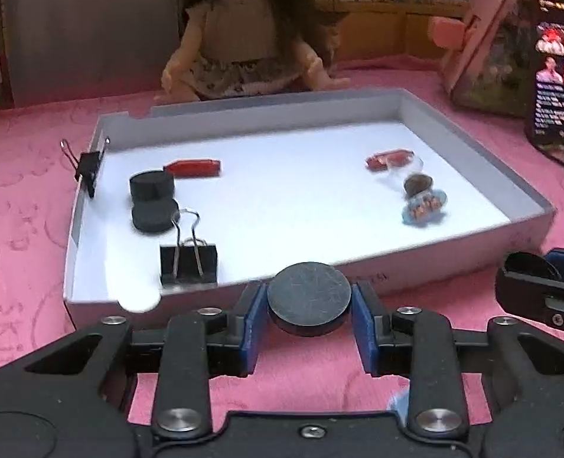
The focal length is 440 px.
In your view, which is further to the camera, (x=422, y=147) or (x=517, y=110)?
(x=517, y=110)

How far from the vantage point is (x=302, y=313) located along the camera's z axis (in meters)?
0.134

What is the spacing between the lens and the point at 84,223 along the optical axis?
0.848ft

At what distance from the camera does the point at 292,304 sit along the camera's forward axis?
13.7 cm

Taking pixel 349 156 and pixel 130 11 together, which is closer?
pixel 349 156

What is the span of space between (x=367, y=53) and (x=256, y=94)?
210mm

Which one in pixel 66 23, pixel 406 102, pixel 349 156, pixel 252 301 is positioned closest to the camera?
pixel 252 301

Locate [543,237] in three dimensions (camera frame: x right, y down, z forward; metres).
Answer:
(0.179, 0.010, 0.266)

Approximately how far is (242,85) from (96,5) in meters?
0.219

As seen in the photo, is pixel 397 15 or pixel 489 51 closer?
pixel 489 51

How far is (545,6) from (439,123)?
18.8 cm

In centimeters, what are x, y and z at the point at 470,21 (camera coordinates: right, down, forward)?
(23.0, -25.1, 46.1)

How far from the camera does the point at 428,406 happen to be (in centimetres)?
6.5

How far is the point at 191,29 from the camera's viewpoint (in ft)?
1.497

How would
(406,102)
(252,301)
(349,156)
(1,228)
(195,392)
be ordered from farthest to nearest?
(406,102), (349,156), (1,228), (252,301), (195,392)

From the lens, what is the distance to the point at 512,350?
3.18 inches

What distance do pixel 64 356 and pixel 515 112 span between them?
517mm

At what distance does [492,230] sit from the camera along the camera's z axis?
23.9cm

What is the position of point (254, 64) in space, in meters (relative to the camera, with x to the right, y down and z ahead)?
(-0.034, -0.189, 0.483)

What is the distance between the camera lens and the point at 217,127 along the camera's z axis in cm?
39.2

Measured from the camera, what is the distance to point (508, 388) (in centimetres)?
7.3

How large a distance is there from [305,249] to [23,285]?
182mm
